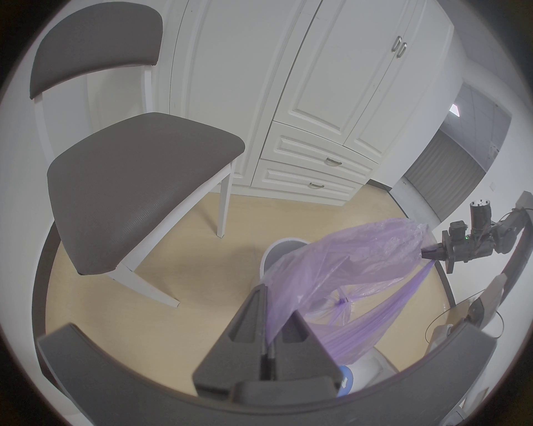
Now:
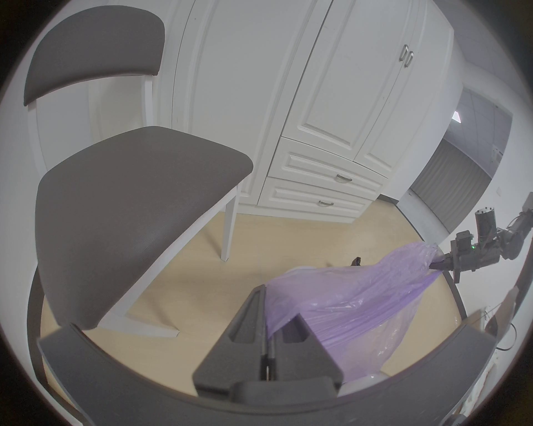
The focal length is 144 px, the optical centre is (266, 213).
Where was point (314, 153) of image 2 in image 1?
[305, 136]
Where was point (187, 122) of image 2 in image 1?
[184, 108]
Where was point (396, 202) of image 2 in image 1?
[389, 189]
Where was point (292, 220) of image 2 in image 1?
[284, 201]
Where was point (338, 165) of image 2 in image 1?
[328, 149]
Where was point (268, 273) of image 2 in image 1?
[260, 248]
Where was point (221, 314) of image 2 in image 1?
[218, 285]
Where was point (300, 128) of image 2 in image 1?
[291, 113]
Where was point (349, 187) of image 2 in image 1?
[339, 170]
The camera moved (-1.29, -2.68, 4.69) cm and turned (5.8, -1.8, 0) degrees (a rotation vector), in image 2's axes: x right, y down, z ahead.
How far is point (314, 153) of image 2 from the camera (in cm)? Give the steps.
In image 1: (305, 136)
Lens distortion: too large to triangulate
Depth ≈ 56.9 cm
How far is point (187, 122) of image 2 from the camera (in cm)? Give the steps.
In image 1: (184, 108)
Lens distortion: too large to triangulate
Depth ≈ 41.0 cm
